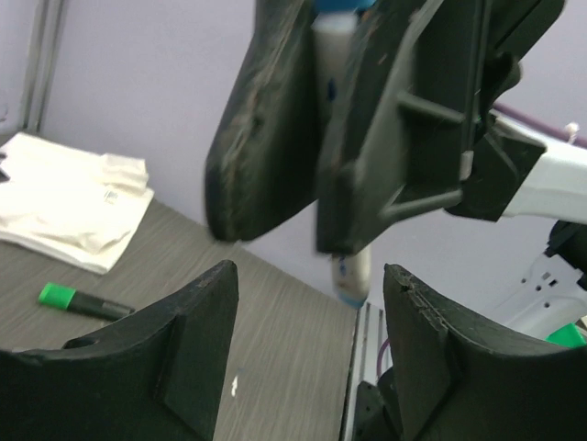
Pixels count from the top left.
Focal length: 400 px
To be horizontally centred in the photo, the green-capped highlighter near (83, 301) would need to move right.
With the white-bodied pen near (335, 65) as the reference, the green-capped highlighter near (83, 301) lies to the left in the picture.
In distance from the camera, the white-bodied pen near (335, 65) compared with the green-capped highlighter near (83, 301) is closer.
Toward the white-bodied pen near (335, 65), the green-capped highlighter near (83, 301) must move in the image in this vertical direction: up.
